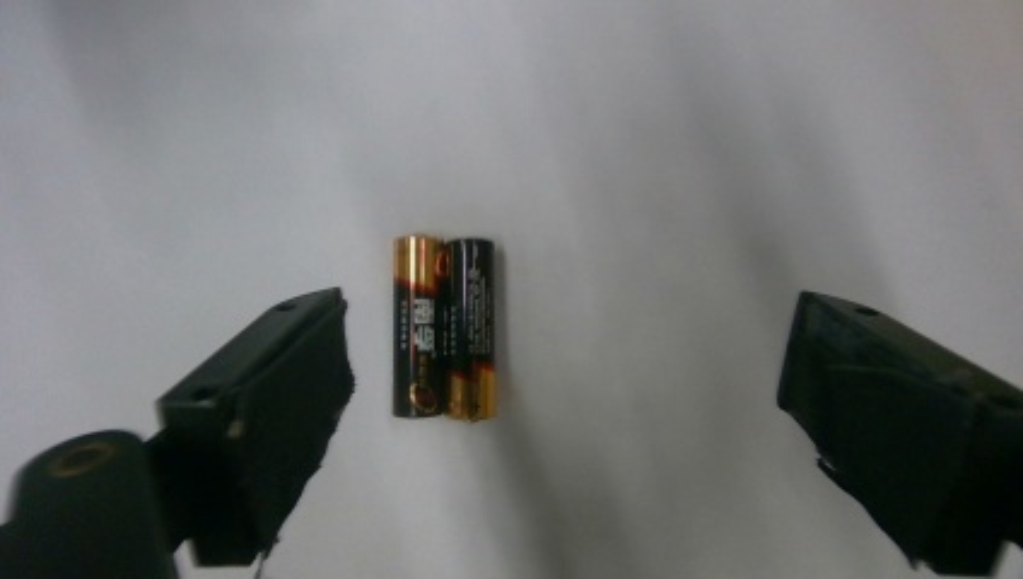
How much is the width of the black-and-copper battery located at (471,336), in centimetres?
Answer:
1.3 centimetres
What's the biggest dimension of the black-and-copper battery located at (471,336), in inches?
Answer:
1.9 inches
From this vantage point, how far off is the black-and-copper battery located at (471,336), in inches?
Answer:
5.6 inches
